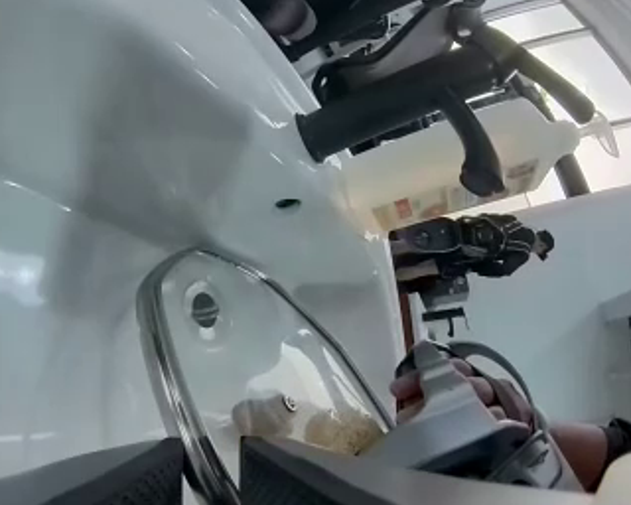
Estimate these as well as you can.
Between point [448, 438] and point [344, 476], which is nearer the lens?
point [344, 476]
camera to point [133, 427] distance pls
Round it.
6 inches
How long would a straight line from point [383, 442] to point [105, 93] be? Round it.
9 inches
is point [383, 442] further away than 2.4 inches from cam
Yes or no?
yes
Nearer to camera: point [206, 91], or point [105, 93]?
point [105, 93]
Find the depth of point [154, 121]. Round it.
6 inches
